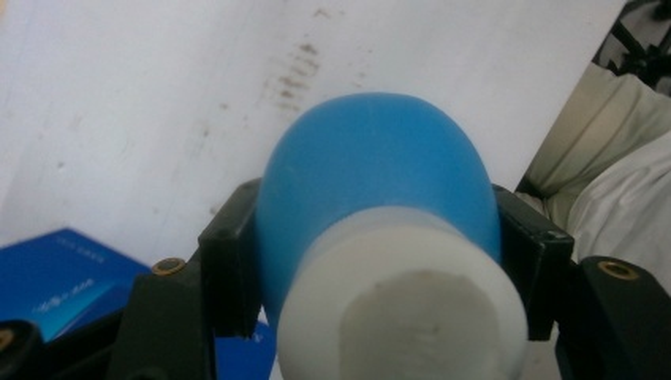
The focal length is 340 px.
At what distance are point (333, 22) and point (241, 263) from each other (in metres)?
0.29

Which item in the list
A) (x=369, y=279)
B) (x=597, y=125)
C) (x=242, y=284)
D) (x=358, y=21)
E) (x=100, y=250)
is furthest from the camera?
(x=597, y=125)

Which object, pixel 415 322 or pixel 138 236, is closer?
pixel 415 322

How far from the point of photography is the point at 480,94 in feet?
1.05

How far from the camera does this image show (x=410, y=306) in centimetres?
5.5

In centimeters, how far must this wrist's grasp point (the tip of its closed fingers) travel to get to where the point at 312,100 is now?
23.0

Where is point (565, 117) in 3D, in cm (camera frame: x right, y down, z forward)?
(30.1, -9.5, 44.6)

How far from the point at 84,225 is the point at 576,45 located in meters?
0.51

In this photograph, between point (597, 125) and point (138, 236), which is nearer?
point (138, 236)

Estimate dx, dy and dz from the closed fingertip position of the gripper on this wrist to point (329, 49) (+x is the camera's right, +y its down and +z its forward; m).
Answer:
(-0.015, -0.136, 0.201)

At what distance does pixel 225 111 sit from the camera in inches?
12.80

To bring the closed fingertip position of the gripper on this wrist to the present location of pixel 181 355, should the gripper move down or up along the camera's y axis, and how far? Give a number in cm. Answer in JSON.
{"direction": "down", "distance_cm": 1.8}

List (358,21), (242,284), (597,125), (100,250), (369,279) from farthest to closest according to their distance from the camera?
1. (597,125)
2. (100,250)
3. (358,21)
4. (242,284)
5. (369,279)

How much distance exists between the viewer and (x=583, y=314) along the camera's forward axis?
6.7 cm

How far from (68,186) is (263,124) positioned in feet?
0.68

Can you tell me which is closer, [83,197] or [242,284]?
[242,284]

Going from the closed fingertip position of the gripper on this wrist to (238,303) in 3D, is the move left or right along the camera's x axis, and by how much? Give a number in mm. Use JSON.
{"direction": "left", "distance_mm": 32}

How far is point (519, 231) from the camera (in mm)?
82

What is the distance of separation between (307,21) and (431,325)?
31.2 centimetres

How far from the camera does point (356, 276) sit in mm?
55

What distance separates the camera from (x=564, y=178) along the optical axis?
0.48 metres

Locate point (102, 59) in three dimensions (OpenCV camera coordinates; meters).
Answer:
(-0.218, -0.122, 0.318)

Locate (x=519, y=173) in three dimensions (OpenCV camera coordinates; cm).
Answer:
(17.9, -1.7, 33.3)

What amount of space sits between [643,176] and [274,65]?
1.476 feet

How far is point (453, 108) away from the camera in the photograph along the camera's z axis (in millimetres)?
323

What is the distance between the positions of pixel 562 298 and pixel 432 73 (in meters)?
0.28

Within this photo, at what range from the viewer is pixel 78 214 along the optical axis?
0.34 metres
